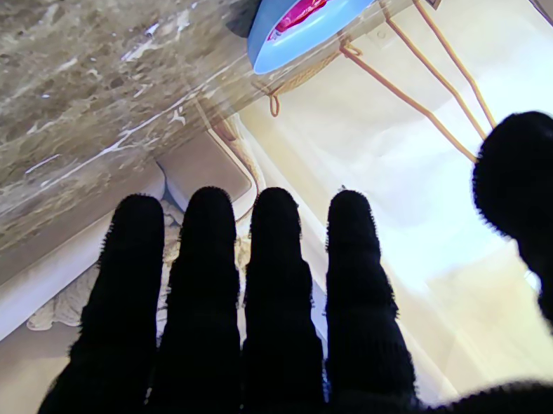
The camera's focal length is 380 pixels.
Prompt: I'm checking: the spot at (291, 139) further than 33 cm from the camera?
Response: yes

Prompt: I'm checking: the spot at (432, 155) further than 80 cm from the camera?
Response: no

Prompt: I'm checking: the spot at (398, 115) further than 80 cm from the camera?
Response: no

Prompt: I'm checking: the spot at (337, 65) further than 100 cm from the camera?
Response: no

Prompt: I'm checking: the spot at (503, 281) further than 110 cm from the camera?
Response: no

Prompt: I'm checking: the spot at (135, 178) further than 28 cm from the camera?
Response: yes

Prompt: Along the viewing direction, how far away is the spot at (48, 80)? Tell me briefly.
Response: It's about 17.6 cm away.

Prompt: Work out how far the spot at (291, 139) is from the spot at (135, 178). Tell me briefly.
Response: About 22.9 cm.

